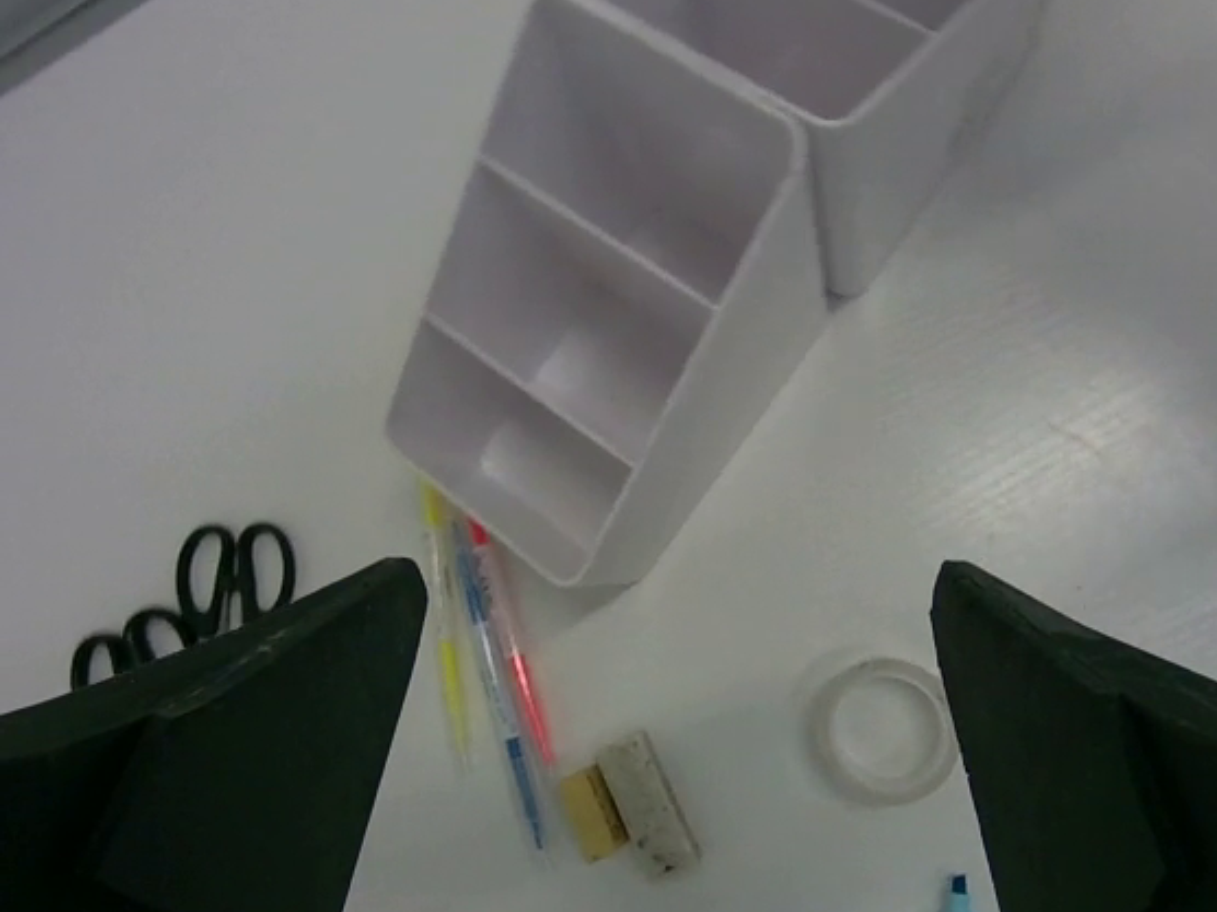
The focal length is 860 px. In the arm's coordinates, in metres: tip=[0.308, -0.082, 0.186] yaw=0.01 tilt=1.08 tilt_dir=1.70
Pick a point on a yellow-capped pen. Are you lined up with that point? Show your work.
Yellow-capped pen: pixel (434, 528)
Where the gripper would land, going straight down: (797, 609)
Error right in the image ≈ -0.153 m
Error up in the image ≈ 0.036 m
Image right, in the arm's axes = (cos(yaw), sin(yaw)) = (cos(0.01), sin(0.01)) = (1.000, 0.010)
Image up, in the arm's axes = (-sin(yaw), cos(yaw)) = (-0.010, 1.000)
Move = error right * image right + error up * image up = -0.153 * (1.000, 0.010) + 0.036 * (-0.010, 1.000) = (-0.153, 0.034) m
Target = tip + move = (0.308, -0.082) + (-0.153, 0.034) = (0.155, -0.048) m
Distance to move = sqrt((-0.153)^2 + 0.034^2) = 0.157 m
Lined up (within 0.02 m)? 0.157 >= 0.02, so no
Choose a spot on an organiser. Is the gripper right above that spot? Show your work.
Organiser: pixel (891, 47)
Where the gripper would land, going straight down: (797, 609)
Error right in the image ≈ 0.044 m
Error up in the image ≈ 0.157 m
Image right, in the arm's axes = (cos(yaw), sin(yaw)) = (cos(0.01), sin(0.01)) = (1.000, 0.010)
Image up, in the arm's axes = (-sin(yaw), cos(yaw)) = (-0.010, 1.000)
Move = error right * image right + error up * image up = 0.044 * (1.000, 0.010) + 0.157 * (-0.010, 1.000) = (0.042, 0.157) m
Target = tip + move = (0.308, -0.082) + (0.042, 0.157) = (0.350, 0.075) m
Distance to move = sqrt(0.042^2 + 0.157^2) = 0.163 m
Lined up (within 0.02 m)? 0.163 >= 0.02, so no
